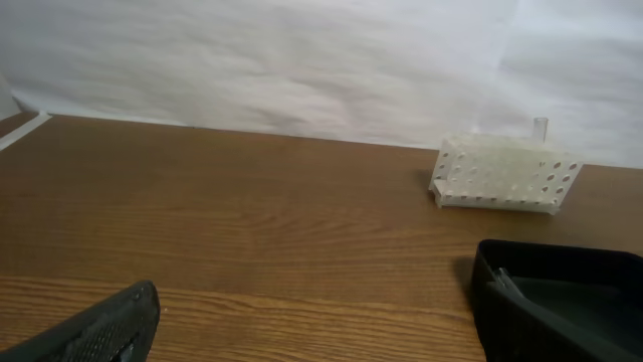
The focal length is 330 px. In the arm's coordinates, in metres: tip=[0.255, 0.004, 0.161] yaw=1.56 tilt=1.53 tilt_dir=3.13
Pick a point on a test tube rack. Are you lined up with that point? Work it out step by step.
Test tube rack: pixel (505, 179)
Spot straight below the gripper: below the image
Gap right in the image: about 0.257 m
Gap up in the image: about 0.346 m
Image right, in the arm's axes = (cos(yaw), sin(yaw)) = (cos(1.56), sin(1.56)) = (0.011, 1.000)
Image up, in the arm's axes = (-sin(yaw), cos(yaw)) = (-1.000, 0.011)
Move = gap right * image right + gap up * image up = 0.257 * (0.011, 1.000) + 0.346 * (-1.000, 0.011) = (-0.343, 0.261) m
Goal = tip + move = (0.255, 0.004) + (-0.343, 0.261) = (-0.088, 0.265) m
Distance to move = sqrt((-0.343)^2 + 0.261^2) = 0.431 m
Lined up (within 0.02 m)? 0.431 >= 0.02, so no
